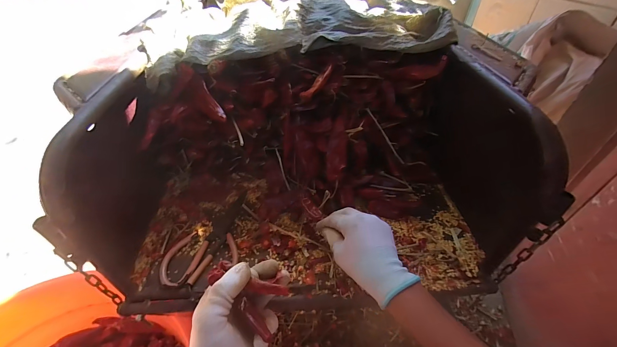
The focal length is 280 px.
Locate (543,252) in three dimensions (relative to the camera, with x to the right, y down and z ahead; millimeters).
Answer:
(575, 192, 673)

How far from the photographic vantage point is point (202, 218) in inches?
18.75

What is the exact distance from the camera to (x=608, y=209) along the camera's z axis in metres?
0.530

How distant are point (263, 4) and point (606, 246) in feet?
2.612

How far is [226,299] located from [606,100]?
826 millimetres

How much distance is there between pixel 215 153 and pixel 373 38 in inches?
14.04

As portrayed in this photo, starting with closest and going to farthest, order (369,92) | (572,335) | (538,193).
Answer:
(538,193)
(369,92)
(572,335)

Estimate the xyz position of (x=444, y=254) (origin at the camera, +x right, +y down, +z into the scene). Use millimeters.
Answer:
(211, 126, 427)

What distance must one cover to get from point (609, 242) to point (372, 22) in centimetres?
59.9

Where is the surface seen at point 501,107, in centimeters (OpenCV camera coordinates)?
(25.4, -8.7, 36.2)

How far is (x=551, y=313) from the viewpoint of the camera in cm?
62.8

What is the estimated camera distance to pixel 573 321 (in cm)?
57.3

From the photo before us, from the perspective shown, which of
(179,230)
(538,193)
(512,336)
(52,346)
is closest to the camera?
(538,193)

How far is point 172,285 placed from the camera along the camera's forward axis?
1.276 feet

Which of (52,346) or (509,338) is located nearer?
(52,346)

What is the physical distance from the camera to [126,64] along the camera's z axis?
41.2 centimetres

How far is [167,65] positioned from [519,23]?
1.517 metres

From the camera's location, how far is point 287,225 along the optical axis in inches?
18.37

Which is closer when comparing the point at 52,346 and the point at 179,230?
the point at 179,230

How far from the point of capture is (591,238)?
556 mm

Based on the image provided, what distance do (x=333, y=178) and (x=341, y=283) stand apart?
0.167 m

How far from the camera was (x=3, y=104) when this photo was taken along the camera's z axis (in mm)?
1593

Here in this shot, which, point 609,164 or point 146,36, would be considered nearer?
point 146,36
